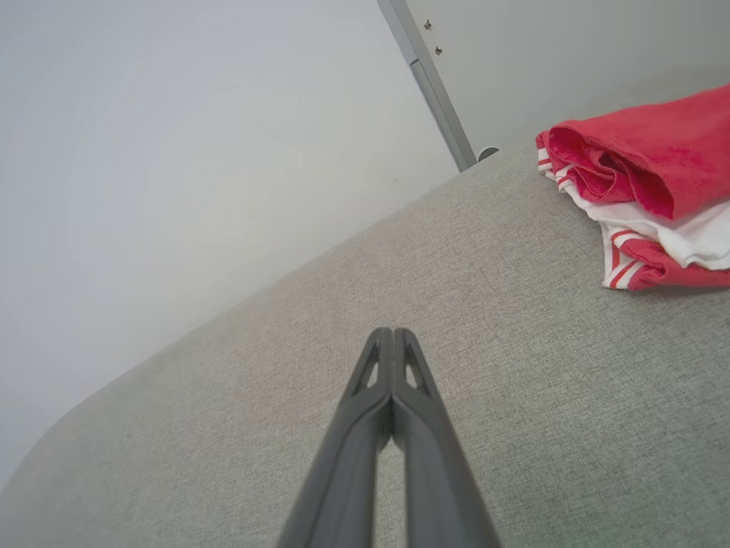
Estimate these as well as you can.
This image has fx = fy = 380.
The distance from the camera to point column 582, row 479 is 14.9 centimeters.
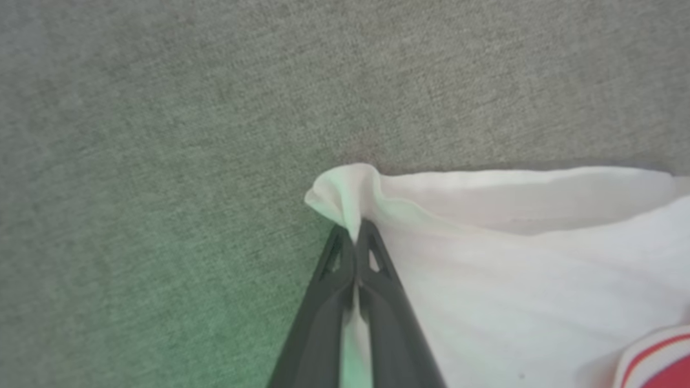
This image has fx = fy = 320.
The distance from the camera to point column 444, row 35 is 8.5 centimeters.
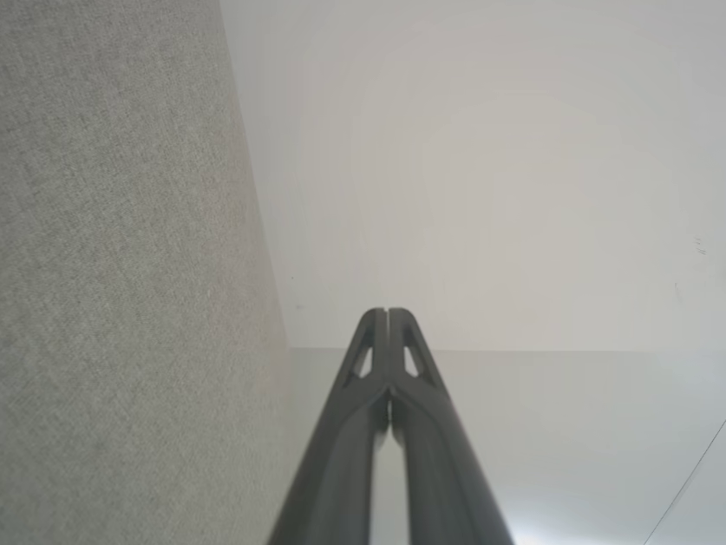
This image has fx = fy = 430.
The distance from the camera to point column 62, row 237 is 16.8 centimeters.
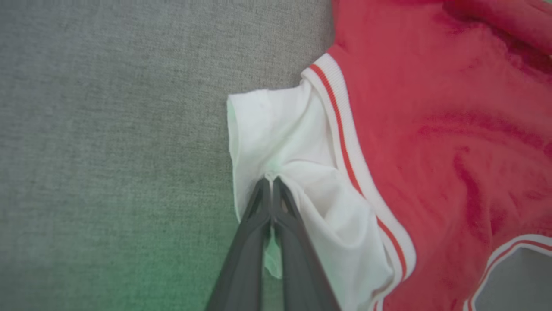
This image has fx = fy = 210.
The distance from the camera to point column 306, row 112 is 10.1 centimeters.
